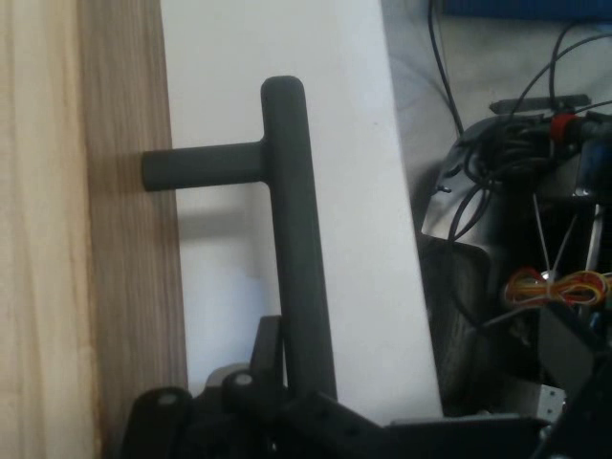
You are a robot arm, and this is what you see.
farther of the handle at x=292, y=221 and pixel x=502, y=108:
Pixel x=502, y=108.
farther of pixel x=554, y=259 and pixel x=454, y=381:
Pixel x=454, y=381.
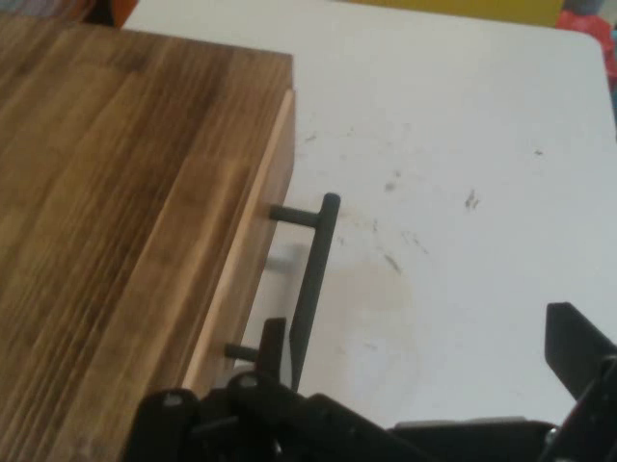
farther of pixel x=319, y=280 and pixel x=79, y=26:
Pixel x=79, y=26.
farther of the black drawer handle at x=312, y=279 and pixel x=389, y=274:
Pixel x=389, y=274.
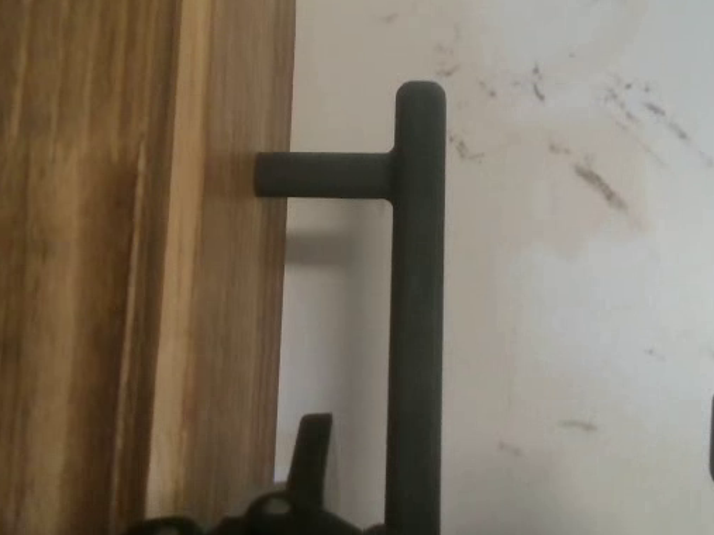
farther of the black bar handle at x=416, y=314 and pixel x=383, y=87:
Pixel x=383, y=87.
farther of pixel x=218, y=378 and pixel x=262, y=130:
Pixel x=262, y=130.
